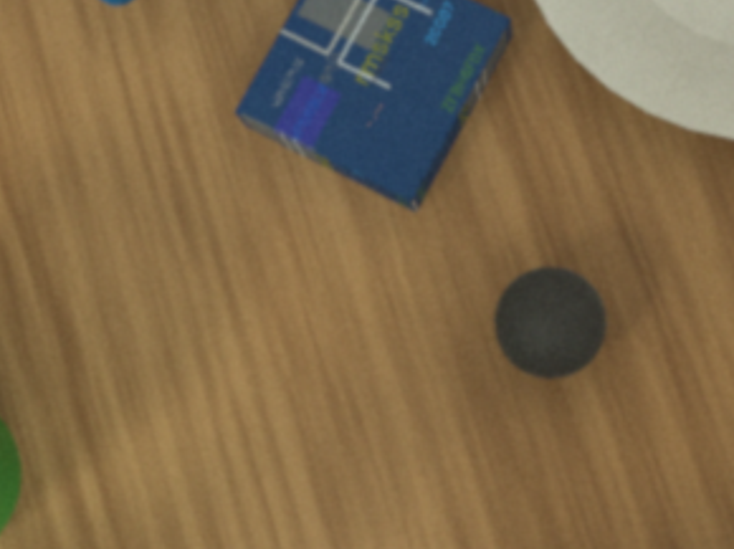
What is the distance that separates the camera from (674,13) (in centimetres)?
50.6

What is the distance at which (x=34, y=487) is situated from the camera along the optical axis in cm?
51.1

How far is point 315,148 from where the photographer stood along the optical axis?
49.8 cm

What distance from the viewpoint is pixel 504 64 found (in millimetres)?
515

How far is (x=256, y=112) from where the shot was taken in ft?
1.653

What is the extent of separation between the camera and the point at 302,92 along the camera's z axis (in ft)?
1.650
